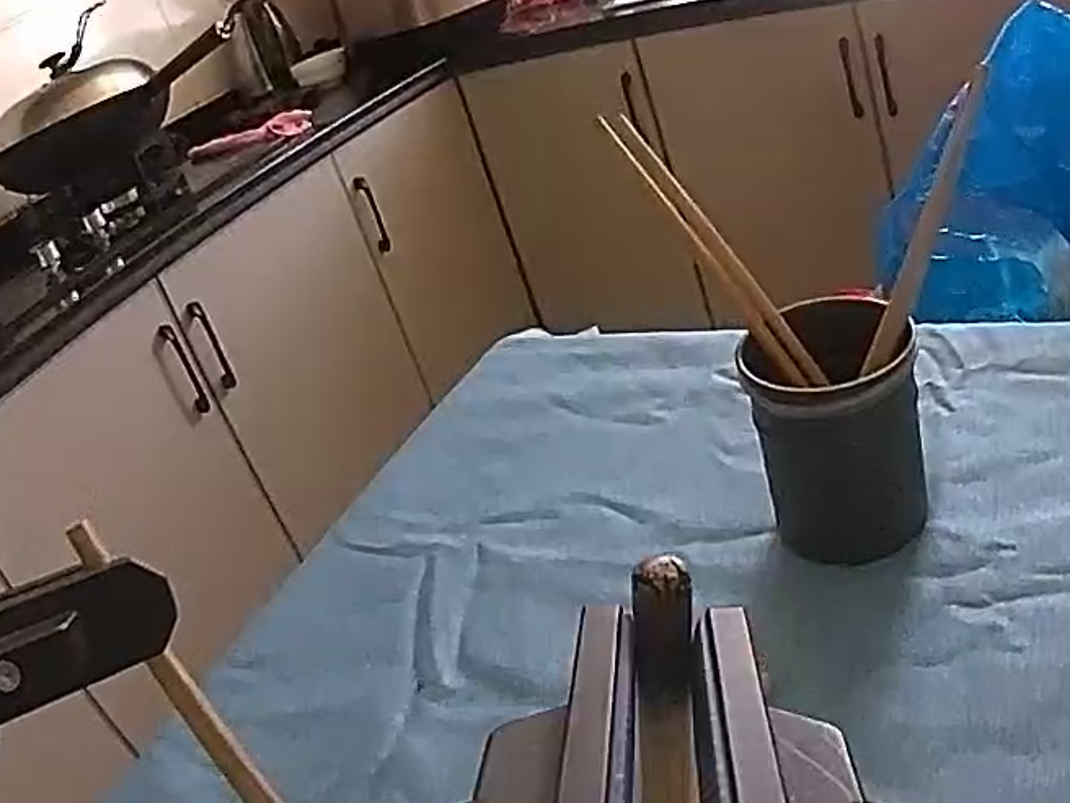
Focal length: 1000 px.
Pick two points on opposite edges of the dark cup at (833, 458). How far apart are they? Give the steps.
Actual size: about 12.4 cm
Endpoints: (821, 299), (842, 563)
Size in pixels = sqrt((842 - 821)^2 + (563 - 299)^2) = 265 px
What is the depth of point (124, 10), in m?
1.626
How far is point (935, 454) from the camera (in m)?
0.507
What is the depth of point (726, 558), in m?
0.481
